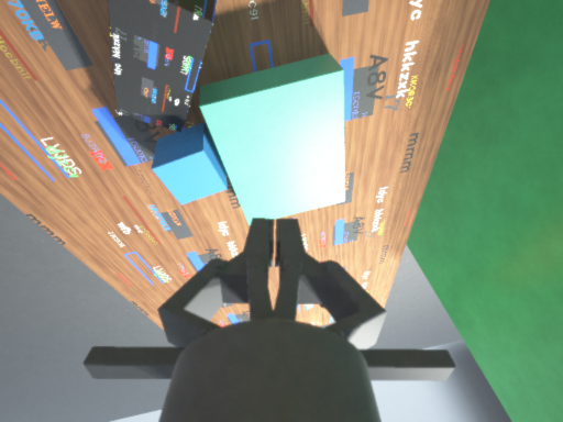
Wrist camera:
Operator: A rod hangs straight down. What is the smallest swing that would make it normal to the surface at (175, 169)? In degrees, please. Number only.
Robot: 0
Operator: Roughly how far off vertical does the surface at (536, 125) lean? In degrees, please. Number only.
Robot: 0
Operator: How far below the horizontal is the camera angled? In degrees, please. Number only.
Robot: 43
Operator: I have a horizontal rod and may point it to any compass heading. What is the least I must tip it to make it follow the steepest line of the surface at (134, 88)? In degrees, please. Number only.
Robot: 26
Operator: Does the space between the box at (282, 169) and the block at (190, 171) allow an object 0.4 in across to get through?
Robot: no
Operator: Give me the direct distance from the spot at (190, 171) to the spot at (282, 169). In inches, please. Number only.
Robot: 4.1
